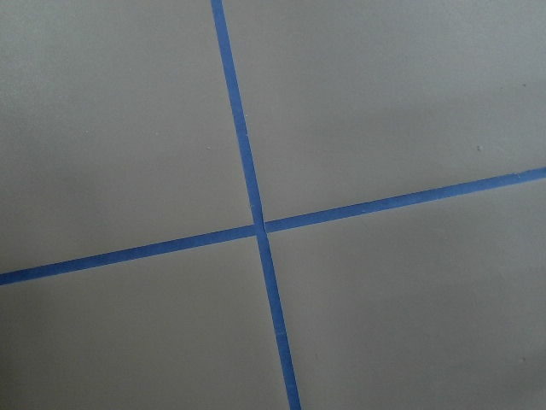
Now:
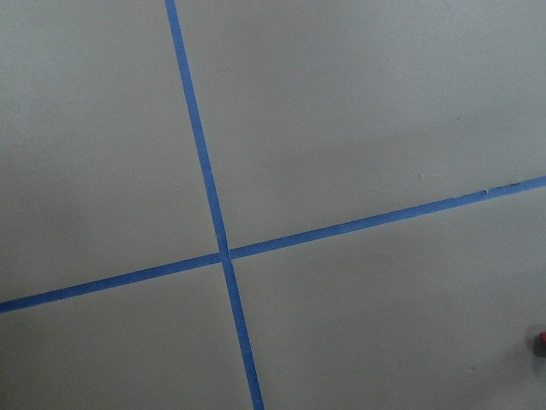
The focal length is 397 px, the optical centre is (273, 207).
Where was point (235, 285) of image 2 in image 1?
[270, 261]
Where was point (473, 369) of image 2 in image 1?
[524, 360]
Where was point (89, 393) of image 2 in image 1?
[108, 372]
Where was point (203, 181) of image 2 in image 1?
[238, 145]
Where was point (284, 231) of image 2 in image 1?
[326, 203]
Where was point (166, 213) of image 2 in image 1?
[196, 179]
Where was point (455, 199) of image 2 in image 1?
[517, 175]
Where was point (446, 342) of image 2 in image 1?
[498, 330]
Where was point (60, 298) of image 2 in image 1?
[77, 269]
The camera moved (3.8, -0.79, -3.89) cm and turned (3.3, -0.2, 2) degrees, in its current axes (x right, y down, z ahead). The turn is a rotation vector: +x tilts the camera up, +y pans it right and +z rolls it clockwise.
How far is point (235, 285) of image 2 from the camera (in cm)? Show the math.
Same point in image 1: (270, 261)
Lens distortion: small
Corrected for the turn = (270, 261) rotated by (-3.3, 0.2, -2) degrees = (274, 285)
Shift in x = 274 - 235 = 39 px
Pixels from centre = 274 - 273 = 1 px
Depth = (focal length * move right - pixels from centre * move ahead) / shift = (397 * 3.8 - 1 * (-3.89)) / 39 = (1508.6 - (-3.89)) / 39 = 1512.49 / 39 = 38.8 cm
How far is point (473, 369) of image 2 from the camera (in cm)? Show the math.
Same point in image 1: (524, 360)
Lens distortion: small
Corrected for the turn = (524, 360) rotated by (-3.3, 0.2, -2) degrees = (538, 378)
Shift in x = 538 - 473 = 65 px
Pixels from centre = 538 - 273 = 265 px
Depth = (focal length * move right - pixels from centre * move ahead) / shift = (397 * 3.8 - 265 * (-3.89)) / 65 = (1508.6 - (-1030.85)) / 65 = 2539.45 / 65 = 39.1 cm
